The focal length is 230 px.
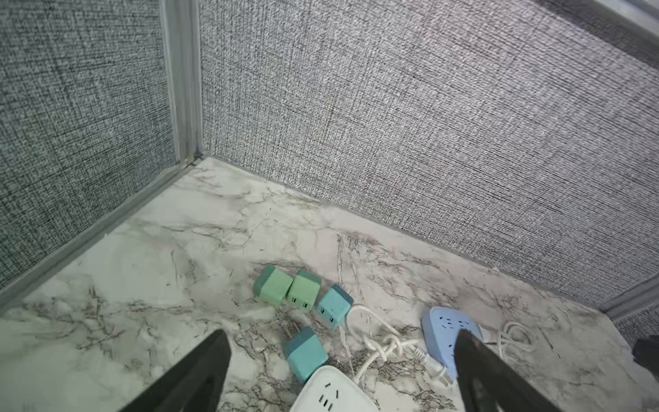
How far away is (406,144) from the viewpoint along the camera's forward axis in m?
0.479

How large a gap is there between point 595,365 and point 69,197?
3.169 ft

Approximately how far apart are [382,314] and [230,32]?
0.529 m

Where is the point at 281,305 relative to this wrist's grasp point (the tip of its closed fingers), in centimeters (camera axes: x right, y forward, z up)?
(-8.1, 24.1, -8.1)

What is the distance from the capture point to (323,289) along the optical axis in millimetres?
377

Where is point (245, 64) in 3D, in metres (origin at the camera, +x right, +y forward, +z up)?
(-0.173, 0.434, 0.256)

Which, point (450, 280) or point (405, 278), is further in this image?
point (450, 280)

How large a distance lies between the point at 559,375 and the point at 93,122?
0.853 metres

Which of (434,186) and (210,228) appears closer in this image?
(210,228)

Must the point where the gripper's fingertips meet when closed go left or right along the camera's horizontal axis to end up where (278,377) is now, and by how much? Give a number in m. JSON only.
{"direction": "left", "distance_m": 0.070}

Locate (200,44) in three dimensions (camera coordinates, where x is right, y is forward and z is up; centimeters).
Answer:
(-25.1, 42.4, 28.5)

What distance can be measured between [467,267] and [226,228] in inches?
20.78

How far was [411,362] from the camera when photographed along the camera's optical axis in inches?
13.49

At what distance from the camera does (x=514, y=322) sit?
0.469 m

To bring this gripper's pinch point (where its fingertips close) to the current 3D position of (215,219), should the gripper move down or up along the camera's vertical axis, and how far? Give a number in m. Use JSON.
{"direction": "up", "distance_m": 0.034}

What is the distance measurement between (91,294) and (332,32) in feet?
1.584

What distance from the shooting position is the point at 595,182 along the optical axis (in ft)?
1.536

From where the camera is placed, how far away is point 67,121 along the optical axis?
298 mm

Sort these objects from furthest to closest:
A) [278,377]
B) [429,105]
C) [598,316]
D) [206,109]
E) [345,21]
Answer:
1. [598,316]
2. [206,109]
3. [429,105]
4. [345,21]
5. [278,377]

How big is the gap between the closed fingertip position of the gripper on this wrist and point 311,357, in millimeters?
221

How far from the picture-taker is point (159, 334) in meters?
0.264

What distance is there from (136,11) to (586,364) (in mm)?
977

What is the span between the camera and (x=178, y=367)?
72 millimetres

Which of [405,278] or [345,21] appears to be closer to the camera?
[345,21]

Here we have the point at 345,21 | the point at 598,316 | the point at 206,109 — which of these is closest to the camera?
the point at 345,21

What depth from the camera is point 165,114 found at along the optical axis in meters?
0.450

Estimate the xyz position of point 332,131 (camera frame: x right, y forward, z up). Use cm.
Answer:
(-1.0, 48.5, 15.4)
